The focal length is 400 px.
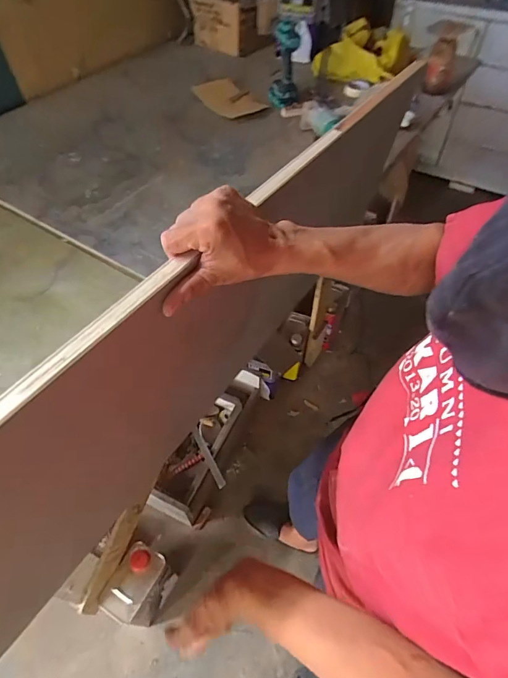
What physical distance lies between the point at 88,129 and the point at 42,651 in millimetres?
1575

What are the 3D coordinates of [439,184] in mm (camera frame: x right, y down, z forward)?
(1072, -894, 2334)

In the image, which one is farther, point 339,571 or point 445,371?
point 339,571

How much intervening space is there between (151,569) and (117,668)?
0.329m

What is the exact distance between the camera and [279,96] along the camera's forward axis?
4.428ft

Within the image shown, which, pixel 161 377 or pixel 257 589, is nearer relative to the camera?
pixel 257 589

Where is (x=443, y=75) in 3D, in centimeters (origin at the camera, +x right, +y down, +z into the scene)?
(62.5, -87.0, 133.5)

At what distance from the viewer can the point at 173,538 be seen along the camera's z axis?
1.352 m

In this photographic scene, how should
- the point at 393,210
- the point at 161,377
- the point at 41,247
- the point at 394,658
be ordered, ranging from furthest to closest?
the point at 393,210 > the point at 41,247 > the point at 161,377 > the point at 394,658

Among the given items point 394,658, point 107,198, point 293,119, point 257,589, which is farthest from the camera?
point 293,119

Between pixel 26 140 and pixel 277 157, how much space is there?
2.642ft

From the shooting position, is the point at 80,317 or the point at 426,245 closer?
the point at 426,245

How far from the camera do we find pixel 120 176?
1145 mm

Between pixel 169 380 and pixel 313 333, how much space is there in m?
0.908

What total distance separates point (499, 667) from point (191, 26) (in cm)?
214.9

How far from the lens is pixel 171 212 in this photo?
1049 mm

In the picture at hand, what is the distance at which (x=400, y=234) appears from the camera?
458 millimetres

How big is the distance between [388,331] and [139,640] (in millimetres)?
1387

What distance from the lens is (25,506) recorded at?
65.9 cm

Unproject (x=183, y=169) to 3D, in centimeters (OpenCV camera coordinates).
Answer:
(-20.5, -49.0, 117.2)

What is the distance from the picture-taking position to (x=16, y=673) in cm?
108.6

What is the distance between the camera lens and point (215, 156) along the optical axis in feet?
3.934

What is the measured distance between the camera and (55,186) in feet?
3.566
